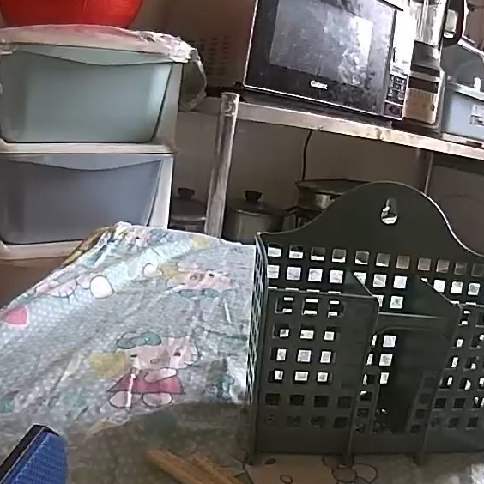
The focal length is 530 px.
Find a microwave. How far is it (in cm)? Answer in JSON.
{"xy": [271, 27], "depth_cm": 86.4}
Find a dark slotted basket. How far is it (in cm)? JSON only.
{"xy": [390, 337], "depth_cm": 29.5}
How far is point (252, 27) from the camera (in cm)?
83.9
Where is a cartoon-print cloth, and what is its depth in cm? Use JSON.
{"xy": [124, 349], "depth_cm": 41.3}
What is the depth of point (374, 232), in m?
0.344
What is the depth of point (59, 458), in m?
0.105
